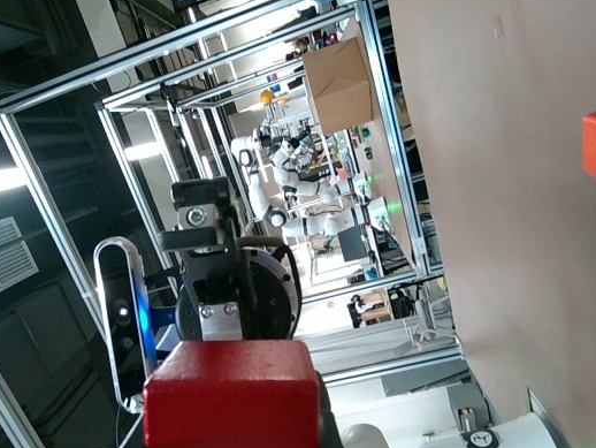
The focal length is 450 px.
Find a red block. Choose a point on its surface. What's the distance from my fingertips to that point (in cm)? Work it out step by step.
Where the fingertips would meet: pixel (241, 432), depth: about 16.4 cm
Red block: pixel (230, 407), depth: about 12.5 cm
Ahead = object depth - fingertip depth = 12.5 - 16.4 = -3.9 cm
Right of the fingertips: about -0.1 cm
Down from the fingertips: about -2.1 cm
Distance = sqrt(ahead^2 + right^2 + down^2) = sqrt((-3.9)^2 + (-0.1)^2 + (-2.1)^2) = 4.4 cm
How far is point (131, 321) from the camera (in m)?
0.281
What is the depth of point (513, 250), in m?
0.727
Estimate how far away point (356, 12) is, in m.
1.778
